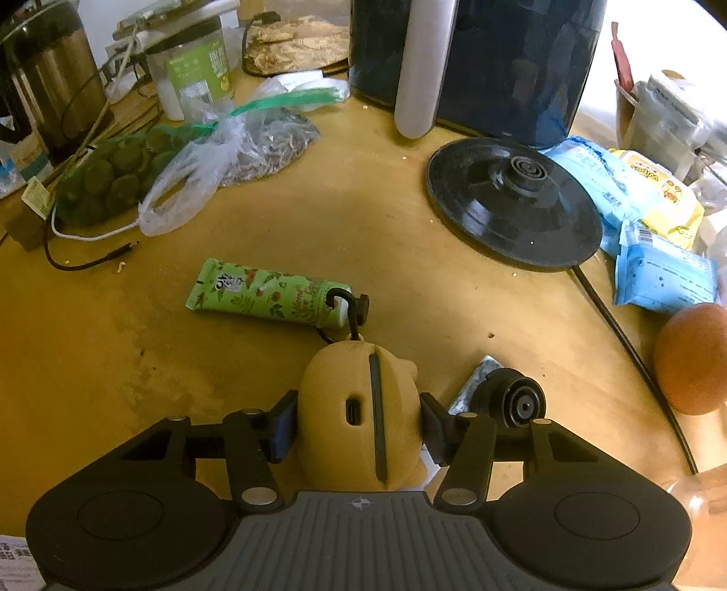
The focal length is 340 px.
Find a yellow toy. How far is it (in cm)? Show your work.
Position in the image: (364, 409)
Edge pixels: (298, 413), (419, 413)
Apparent size = 419 − 298 = 121 px
Real size ≈ 4.3 cm
Depth = focal length × real size / apparent size = 340 × 4.3 / 121 = 12.1 cm
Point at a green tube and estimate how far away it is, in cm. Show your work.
Position in the image: (263, 290)
Edge pixels: (266, 319), (272, 271)
Apparent size = √((272 − 266)² + (319 − 271)²) = 48 px
Real size ≈ 2.8 cm
Depth = focal length × real size / apparent size = 340 × 2.8 / 48 = 19.8 cm
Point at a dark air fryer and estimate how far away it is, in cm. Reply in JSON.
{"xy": [500, 59], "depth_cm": 20.9}
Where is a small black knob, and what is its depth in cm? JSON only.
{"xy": [514, 404], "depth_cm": 14.4}
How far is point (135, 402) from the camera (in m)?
0.168
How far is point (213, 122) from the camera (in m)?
0.267
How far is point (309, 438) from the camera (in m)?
0.111
